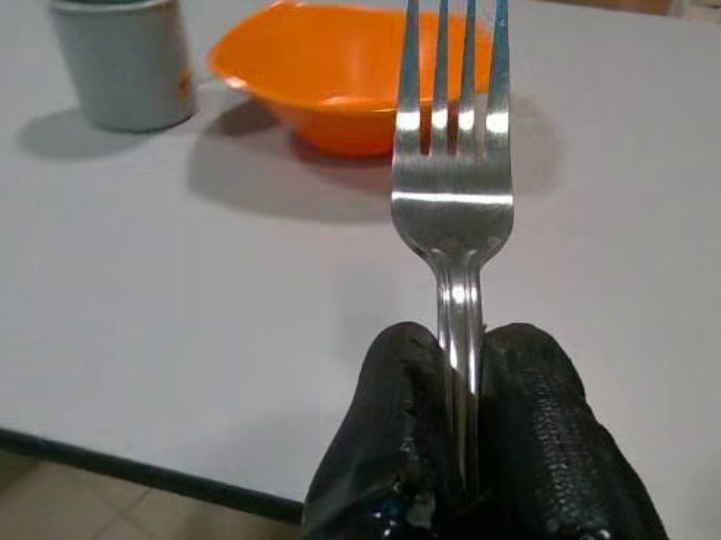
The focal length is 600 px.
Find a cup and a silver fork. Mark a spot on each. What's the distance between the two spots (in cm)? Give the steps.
Cup: at (118, 25), depth ~ 33.6 cm
Silver fork: at (451, 195), depth ~ 11.9 cm
Difference across the image ~ 21.9 cm
Depth difference = 33.6 - 11.9 = 21.7 cm
Straight-line distance = sqrt(difference across the image**2 + depth difference**2) = sqrt(21.9**2 + 21.7**2) = 30.8 cm
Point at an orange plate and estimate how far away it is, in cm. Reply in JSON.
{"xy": [323, 84], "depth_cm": 41.4}
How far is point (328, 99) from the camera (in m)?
0.41
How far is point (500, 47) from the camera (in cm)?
12.7
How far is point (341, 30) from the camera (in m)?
0.42
